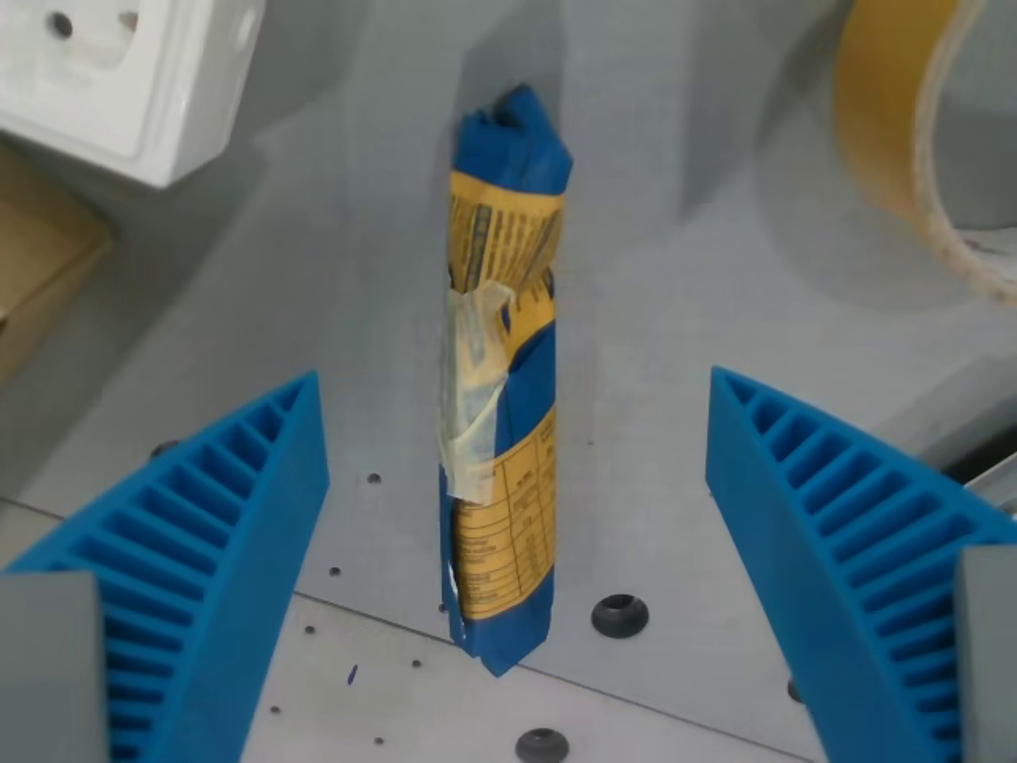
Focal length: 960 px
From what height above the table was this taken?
Approximately 240 mm.

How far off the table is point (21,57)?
Approximately 38 mm.

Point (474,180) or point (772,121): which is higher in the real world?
Point (474,180).

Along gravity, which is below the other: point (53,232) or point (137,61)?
Point (53,232).

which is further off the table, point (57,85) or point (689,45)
Point (57,85).

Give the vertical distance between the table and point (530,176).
Approximately 36 mm.

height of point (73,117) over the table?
Approximately 46 mm.

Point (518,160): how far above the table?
Approximately 35 mm.

